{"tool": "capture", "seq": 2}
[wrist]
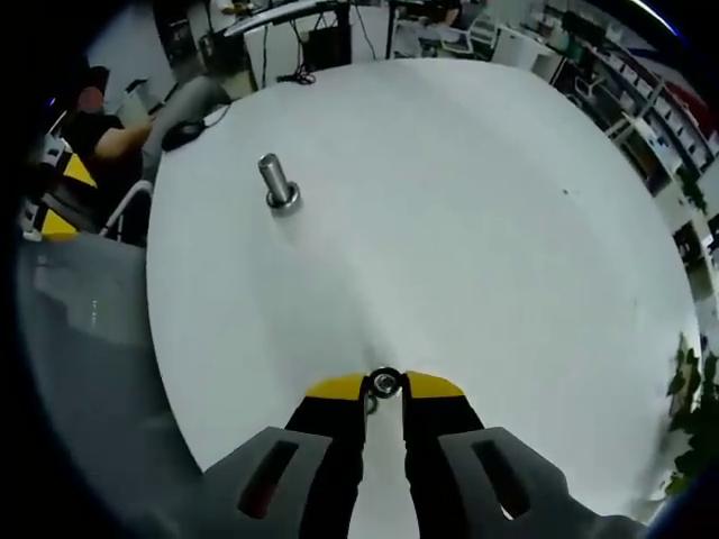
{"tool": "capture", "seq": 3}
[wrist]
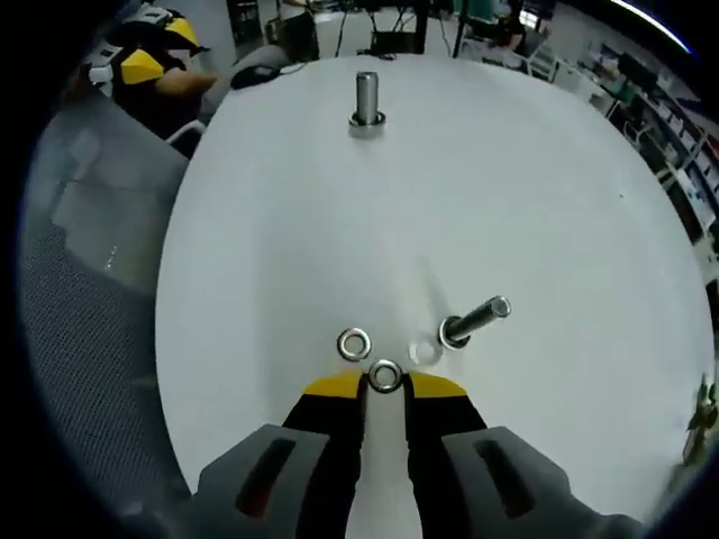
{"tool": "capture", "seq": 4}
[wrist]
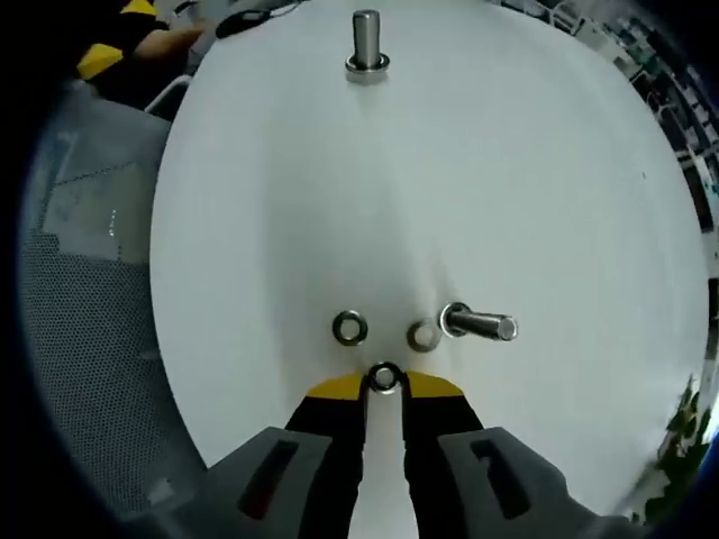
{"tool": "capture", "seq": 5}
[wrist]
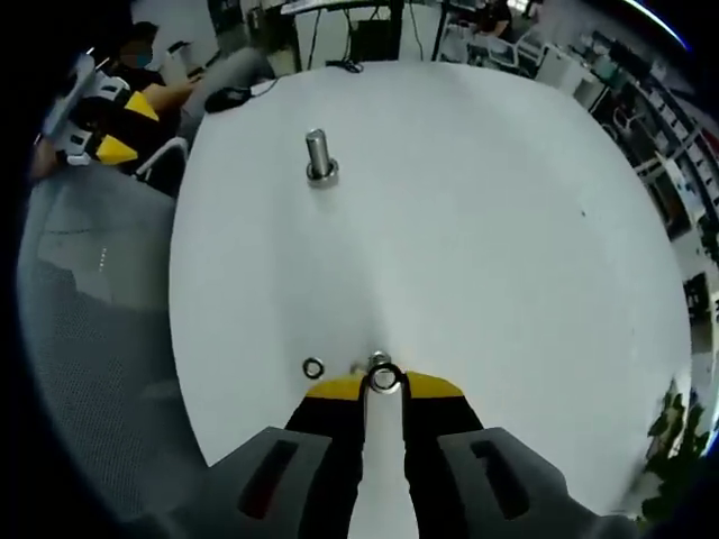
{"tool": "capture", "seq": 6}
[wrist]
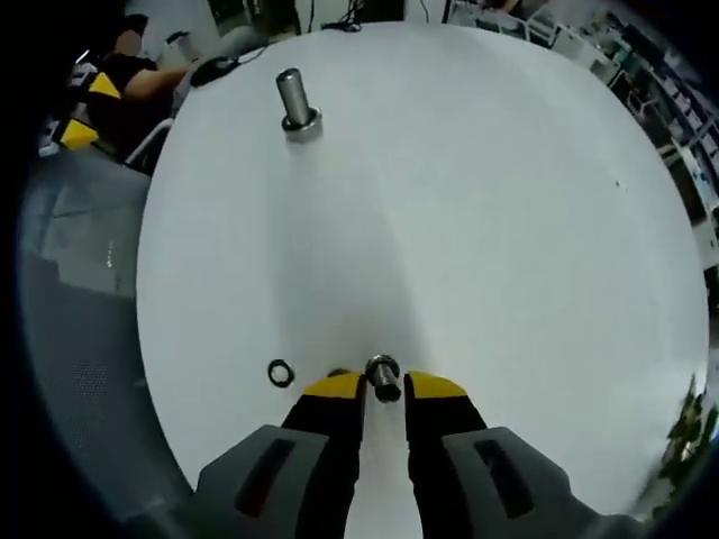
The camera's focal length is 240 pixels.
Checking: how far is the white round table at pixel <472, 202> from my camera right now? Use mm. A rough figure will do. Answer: 162 millimeters
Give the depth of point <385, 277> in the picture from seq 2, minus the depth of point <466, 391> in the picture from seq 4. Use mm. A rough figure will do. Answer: 88 millimeters
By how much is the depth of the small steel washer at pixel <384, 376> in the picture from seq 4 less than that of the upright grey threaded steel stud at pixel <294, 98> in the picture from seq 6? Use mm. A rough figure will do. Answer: 22 millimeters
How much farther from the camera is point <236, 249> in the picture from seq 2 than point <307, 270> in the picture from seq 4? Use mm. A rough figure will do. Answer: 84 millimeters
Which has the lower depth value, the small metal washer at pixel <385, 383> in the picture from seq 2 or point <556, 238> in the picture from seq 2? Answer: The small metal washer at pixel <385, 383> in the picture from seq 2
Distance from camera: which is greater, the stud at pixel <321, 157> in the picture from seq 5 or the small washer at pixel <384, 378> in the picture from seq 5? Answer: The stud
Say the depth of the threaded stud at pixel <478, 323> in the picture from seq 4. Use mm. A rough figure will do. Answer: 83 millimeters
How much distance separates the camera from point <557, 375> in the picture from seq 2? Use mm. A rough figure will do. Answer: 170 millimeters
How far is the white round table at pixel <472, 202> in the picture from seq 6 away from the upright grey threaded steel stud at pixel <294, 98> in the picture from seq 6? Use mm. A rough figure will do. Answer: 159 millimeters
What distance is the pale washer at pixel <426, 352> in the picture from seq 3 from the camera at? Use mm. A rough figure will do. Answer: 126 millimeters
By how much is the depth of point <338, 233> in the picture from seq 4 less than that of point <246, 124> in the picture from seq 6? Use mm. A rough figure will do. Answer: 63 millimeters
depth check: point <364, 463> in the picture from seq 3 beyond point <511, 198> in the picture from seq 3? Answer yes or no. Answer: No
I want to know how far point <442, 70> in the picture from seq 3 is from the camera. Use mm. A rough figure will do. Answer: 326 millimeters
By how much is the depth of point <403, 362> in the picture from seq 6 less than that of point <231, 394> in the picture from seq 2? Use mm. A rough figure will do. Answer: 26 millimeters
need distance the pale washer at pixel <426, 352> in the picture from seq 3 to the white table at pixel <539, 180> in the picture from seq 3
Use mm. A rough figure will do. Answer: 209 millimeters
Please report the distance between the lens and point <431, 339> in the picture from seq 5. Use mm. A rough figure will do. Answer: 198 millimeters
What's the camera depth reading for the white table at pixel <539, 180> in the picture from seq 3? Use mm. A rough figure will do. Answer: 192 millimeters
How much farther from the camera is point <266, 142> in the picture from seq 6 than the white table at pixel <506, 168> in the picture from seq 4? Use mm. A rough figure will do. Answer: 45 millimeters
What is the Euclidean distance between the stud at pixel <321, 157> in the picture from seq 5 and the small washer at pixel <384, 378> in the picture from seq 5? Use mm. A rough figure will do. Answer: 204 millimeters
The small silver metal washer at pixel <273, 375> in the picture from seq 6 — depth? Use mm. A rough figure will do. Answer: 131 millimeters
